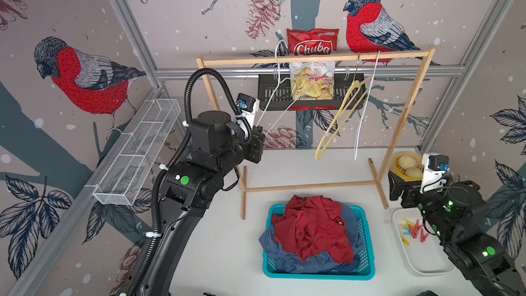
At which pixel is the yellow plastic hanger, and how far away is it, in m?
(321, 152), 0.710 m
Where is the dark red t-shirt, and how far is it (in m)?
(308, 225), 0.698 m
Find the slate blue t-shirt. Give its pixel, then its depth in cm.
(284, 259), 80.0 cm
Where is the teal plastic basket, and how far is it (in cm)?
(367, 267), 78.2 cm
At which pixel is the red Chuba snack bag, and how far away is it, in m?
(315, 41), 0.859 m
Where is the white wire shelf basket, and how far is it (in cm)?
(119, 186), 70.8 cm
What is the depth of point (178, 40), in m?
0.872
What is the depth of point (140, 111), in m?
0.867
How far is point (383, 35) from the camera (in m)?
0.882
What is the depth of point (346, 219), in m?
0.895
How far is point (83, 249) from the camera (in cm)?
65.3
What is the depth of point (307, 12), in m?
0.830
